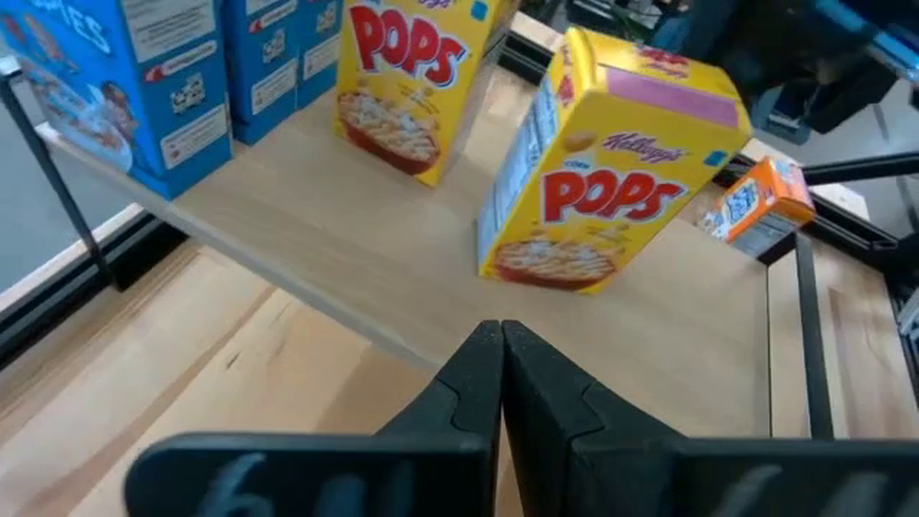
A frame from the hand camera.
> Of left or right, which half of the picture contains the yellow cereal box at pixel (636, 124)?
Right.
> Rotate the picture 90 degrees anticlockwise: which edge, bottom or top, is the blue box at pixel (263, 101) now closer to?
Bottom.
> Which border of the image, right or left, is nearer to the blue box at pixel (263, 101)?
Left.
> Which side of the yellow cereal box at pixel (636, 124) would you tap to send it away from the middle of the picture, right or left?
Left.
